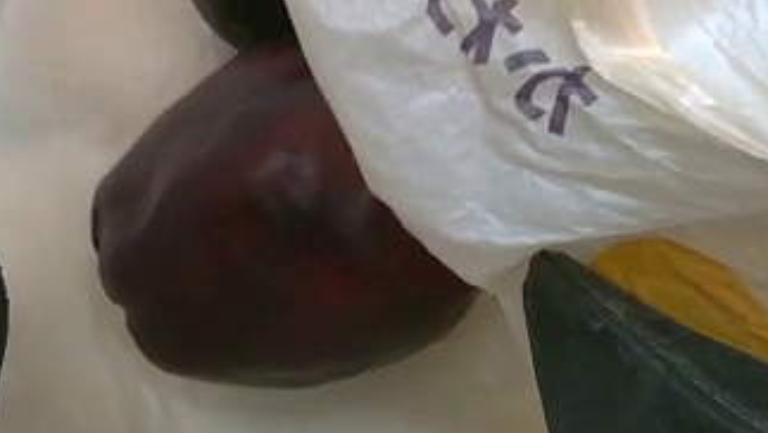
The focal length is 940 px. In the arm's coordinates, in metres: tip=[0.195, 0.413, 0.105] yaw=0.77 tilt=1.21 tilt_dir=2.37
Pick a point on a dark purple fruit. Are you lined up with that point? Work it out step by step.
Dark purple fruit: pixel (255, 265)
Where the gripper would land if it went straight down: (292, 325)
Offset right in the picture ~ -0.007 m
Offset up in the picture ~ 0.011 m
Picture right, in the arm's axes = (cos(yaw), sin(yaw)) = (cos(0.77), sin(0.77)) = (0.718, 0.696)
Picture up, in the arm's axes = (-sin(yaw), cos(yaw)) = (-0.696, 0.718)
Move = offset right * picture right + offset up * picture up = -0.007 * (0.718, 0.696) + 0.011 * (-0.696, 0.718) = (-0.013, 0.003) m
New position = tip + move = (0.195, 0.413) + (-0.013, 0.003) = (0.182, 0.416) m
Distance to move = sqrt((-0.013)**2 + 0.003**2) = 0.013 m
Lined up (within 0.02 m)? 0.013 < 0.02, so yes
